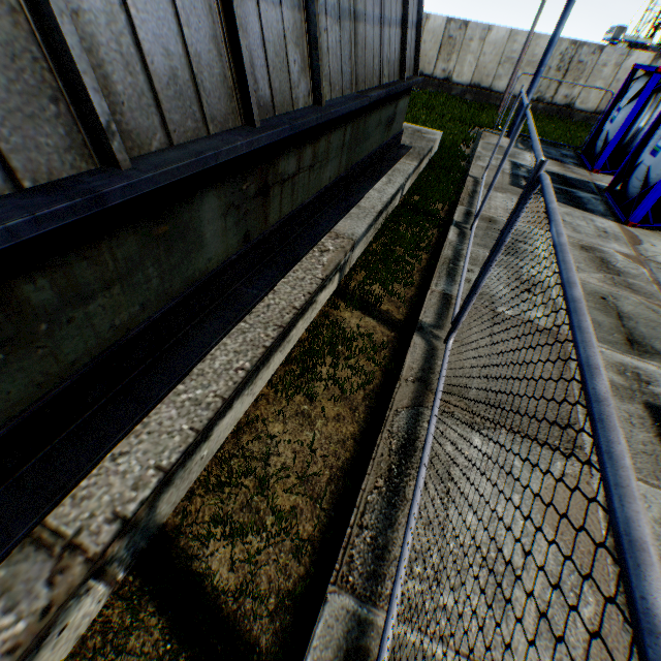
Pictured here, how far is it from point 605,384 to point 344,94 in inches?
203

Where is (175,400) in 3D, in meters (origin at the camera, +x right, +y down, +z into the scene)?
(-1.23, 0.55, 2.61)

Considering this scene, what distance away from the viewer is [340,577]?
7.69 ft

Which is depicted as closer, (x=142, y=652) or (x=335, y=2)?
(x=142, y=652)

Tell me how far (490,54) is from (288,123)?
78.6 ft

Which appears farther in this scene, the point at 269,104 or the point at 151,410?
the point at 269,104

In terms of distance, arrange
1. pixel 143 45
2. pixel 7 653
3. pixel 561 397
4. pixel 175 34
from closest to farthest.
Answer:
pixel 7 653 < pixel 143 45 < pixel 175 34 < pixel 561 397

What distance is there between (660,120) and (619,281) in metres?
6.59

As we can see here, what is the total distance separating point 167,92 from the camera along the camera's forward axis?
2.21 m

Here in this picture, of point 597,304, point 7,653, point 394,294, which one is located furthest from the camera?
point 597,304

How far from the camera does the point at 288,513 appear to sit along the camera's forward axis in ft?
9.04

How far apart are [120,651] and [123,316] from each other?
83.6 inches

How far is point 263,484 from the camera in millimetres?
2859

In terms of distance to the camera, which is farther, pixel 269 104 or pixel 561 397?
pixel 561 397

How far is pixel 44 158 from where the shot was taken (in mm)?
1664

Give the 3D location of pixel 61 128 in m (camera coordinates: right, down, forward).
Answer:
(-1.39, -1.04, 1.70)

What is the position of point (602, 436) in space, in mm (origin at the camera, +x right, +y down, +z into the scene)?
(698, 271, 847)

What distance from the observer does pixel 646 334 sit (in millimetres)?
5055

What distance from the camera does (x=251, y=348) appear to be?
3.10m

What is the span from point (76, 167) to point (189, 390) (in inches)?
65.2

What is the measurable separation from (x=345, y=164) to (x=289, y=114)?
241 cm

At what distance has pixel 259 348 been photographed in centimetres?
312

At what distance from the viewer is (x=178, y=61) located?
7.33 ft
